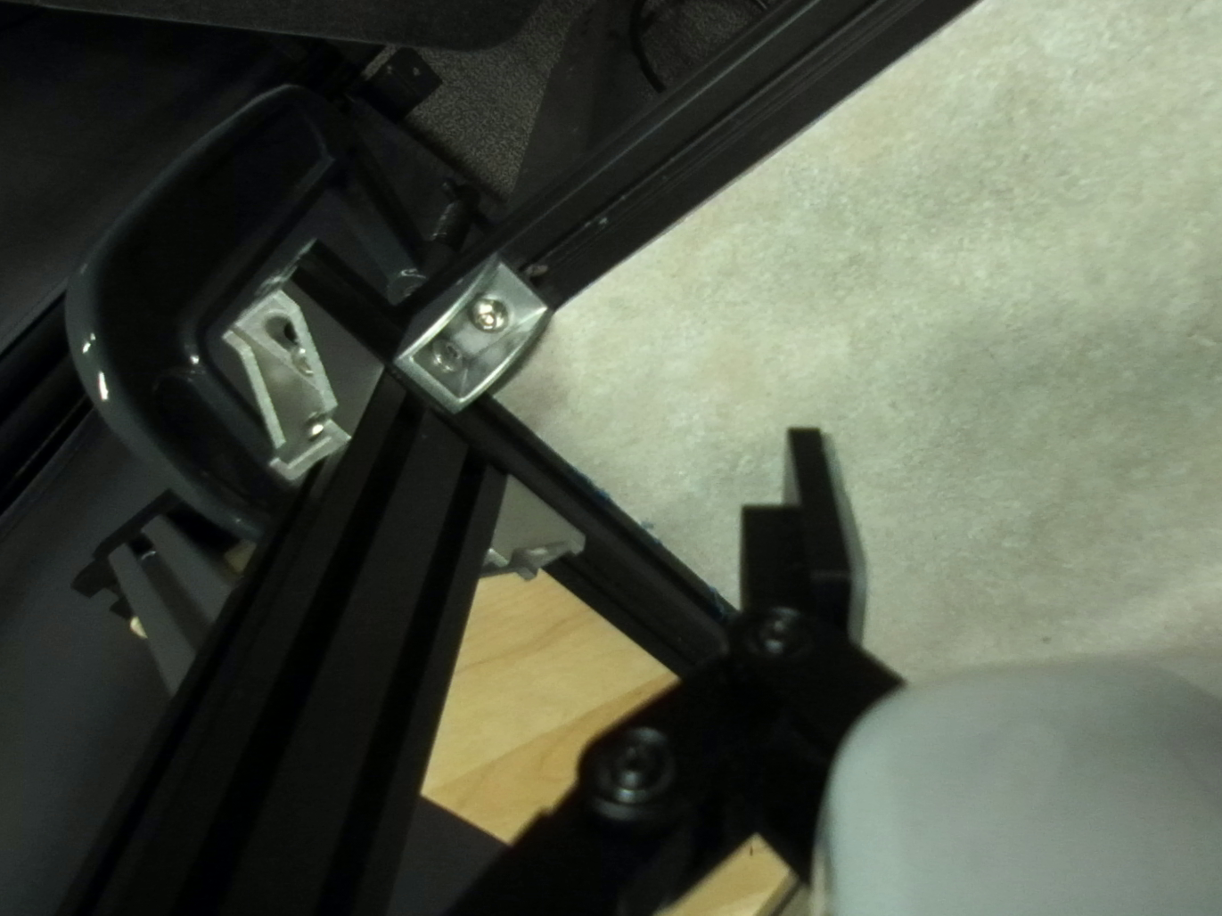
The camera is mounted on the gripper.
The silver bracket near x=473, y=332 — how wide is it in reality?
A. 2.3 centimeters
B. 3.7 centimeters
A.

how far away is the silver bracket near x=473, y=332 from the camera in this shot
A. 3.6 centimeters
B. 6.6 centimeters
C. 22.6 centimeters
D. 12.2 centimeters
C.

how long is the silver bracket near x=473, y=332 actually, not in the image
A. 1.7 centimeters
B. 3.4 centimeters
B.

